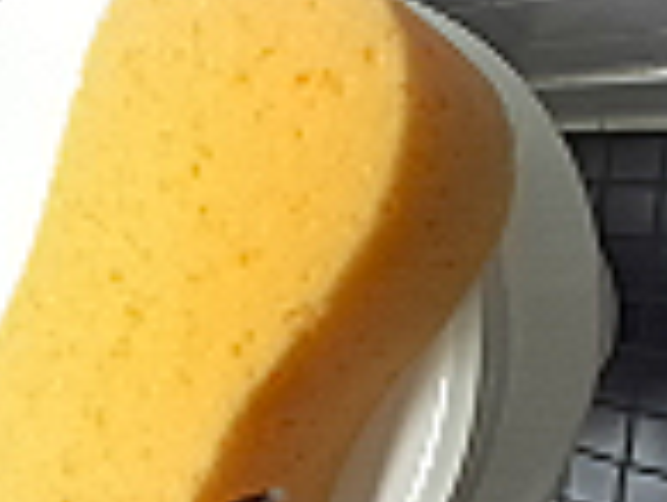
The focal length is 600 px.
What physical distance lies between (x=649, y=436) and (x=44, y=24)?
1.885 feet

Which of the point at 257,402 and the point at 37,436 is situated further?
the point at 37,436

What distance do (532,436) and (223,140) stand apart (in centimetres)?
14.5

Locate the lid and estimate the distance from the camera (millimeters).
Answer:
(539, 326), 205 millimeters

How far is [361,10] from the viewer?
129 mm

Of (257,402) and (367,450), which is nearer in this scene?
(257,402)

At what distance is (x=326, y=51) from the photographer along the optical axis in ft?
0.43

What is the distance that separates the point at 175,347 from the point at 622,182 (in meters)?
0.55

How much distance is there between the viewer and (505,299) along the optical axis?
0.20 m

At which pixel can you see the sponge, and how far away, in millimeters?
(216, 257), 144 millimeters

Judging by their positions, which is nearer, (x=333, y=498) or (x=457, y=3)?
(x=333, y=498)

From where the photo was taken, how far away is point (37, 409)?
180 millimetres

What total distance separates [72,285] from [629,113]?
53.8cm

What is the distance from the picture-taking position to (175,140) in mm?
156

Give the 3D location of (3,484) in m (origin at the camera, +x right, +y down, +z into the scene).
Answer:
(-0.101, 0.072, 0.187)

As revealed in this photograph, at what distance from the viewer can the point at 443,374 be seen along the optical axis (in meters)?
0.17

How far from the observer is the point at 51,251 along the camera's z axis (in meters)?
0.18

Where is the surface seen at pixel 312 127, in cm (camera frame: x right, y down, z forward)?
(-0.4, -2.7, 13.2)

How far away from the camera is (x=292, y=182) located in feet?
0.44
